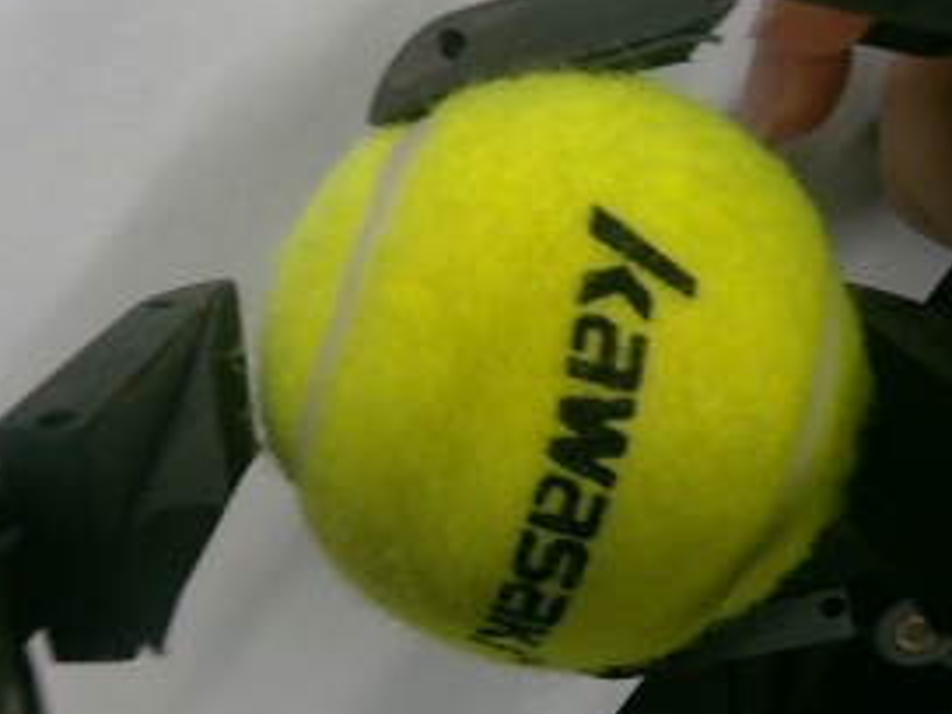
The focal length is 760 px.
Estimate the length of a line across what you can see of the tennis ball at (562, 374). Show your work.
Physical size ≈ 6.2 cm
Edge pixels: (443, 105), (681, 642)
Size in pixels = √((681 - 443)² + (642 - 105)²) = 587 px
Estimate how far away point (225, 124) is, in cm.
15.3
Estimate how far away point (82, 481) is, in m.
0.066
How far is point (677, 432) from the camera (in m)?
0.069
